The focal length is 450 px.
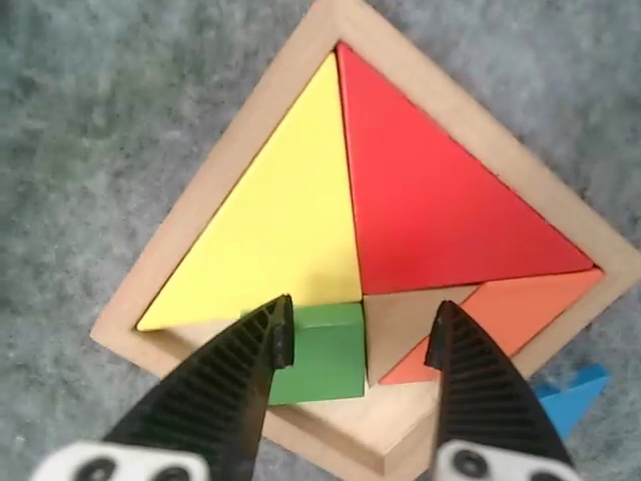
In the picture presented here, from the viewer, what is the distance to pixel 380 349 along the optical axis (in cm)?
14.8

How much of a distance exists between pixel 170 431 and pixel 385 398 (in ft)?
0.317

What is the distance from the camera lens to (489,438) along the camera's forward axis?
8.0cm

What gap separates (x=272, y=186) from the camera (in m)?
0.129

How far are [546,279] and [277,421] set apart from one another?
0.100m

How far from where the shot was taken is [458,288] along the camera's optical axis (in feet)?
0.462

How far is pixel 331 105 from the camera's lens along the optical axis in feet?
0.395

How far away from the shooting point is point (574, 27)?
12.4 cm

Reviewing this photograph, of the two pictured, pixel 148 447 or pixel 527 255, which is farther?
pixel 527 255

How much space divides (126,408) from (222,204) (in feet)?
0.295

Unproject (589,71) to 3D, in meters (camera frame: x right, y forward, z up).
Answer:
(0.074, 0.129, 0.048)

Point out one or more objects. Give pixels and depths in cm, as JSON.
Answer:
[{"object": "tray", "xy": [216, 181], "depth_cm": 12.8}]

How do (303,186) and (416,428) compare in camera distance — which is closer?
(303,186)

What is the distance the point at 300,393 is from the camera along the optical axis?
0.150 m

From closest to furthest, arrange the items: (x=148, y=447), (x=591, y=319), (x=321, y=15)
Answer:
1. (x=148, y=447)
2. (x=321, y=15)
3. (x=591, y=319)

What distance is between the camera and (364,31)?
11.4 centimetres

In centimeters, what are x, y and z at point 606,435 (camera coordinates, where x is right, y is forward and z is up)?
(10.8, 17.7, -7.6)

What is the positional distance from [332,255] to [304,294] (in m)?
0.016
